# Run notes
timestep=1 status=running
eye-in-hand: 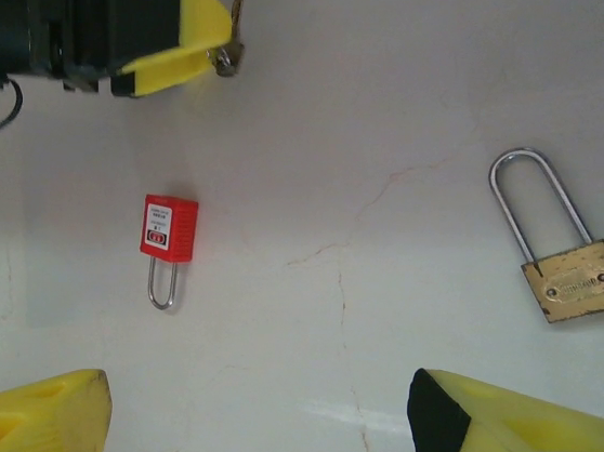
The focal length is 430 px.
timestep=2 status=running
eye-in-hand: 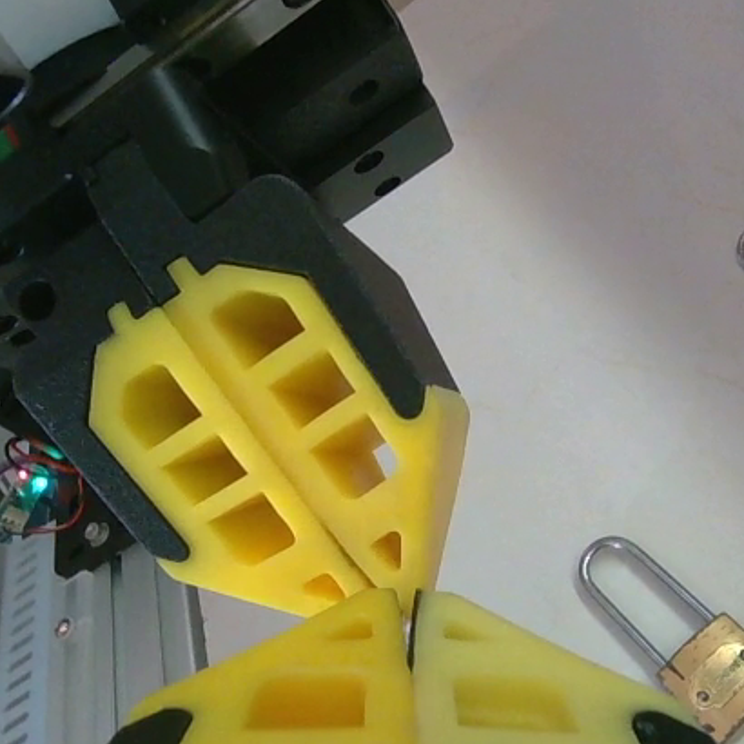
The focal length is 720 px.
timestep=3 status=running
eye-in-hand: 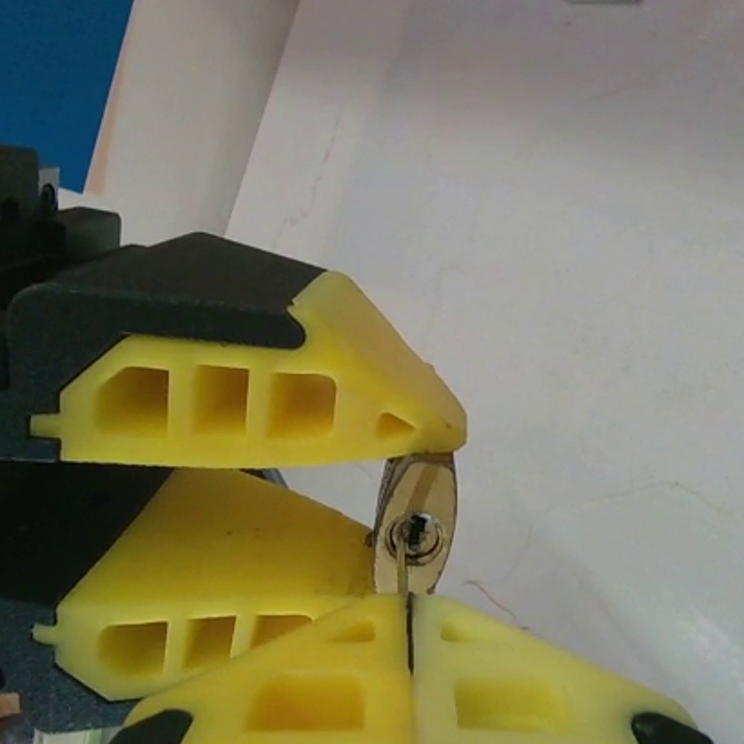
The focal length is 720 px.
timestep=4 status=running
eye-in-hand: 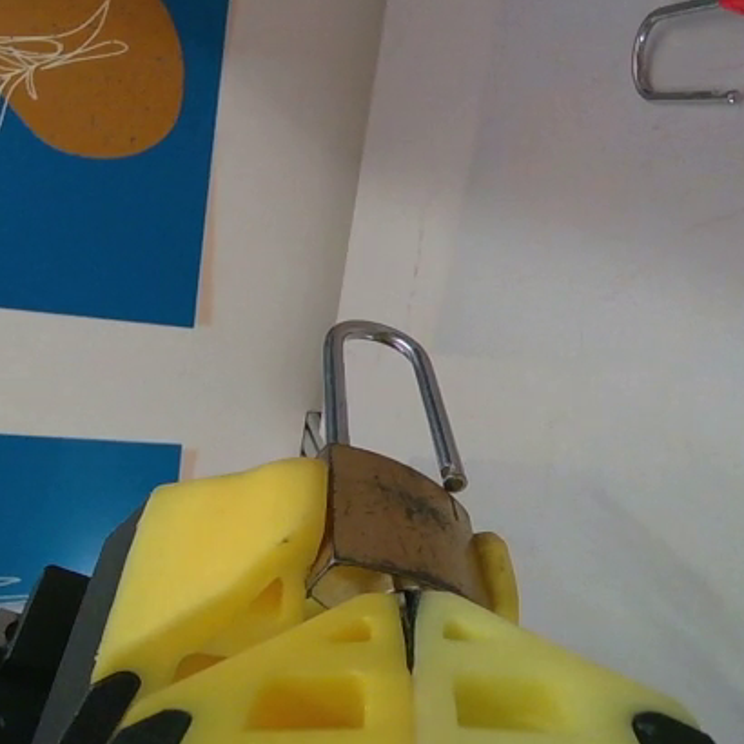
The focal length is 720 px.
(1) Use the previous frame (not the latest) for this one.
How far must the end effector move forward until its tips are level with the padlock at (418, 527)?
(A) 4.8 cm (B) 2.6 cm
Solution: B
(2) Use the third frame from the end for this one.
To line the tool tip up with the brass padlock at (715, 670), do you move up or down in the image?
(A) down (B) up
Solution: A
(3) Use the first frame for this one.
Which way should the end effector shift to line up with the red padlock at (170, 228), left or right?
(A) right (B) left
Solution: B
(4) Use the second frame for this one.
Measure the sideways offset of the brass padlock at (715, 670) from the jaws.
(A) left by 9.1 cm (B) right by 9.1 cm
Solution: B
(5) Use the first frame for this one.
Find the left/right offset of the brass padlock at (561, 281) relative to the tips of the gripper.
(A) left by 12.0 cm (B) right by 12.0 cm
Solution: B
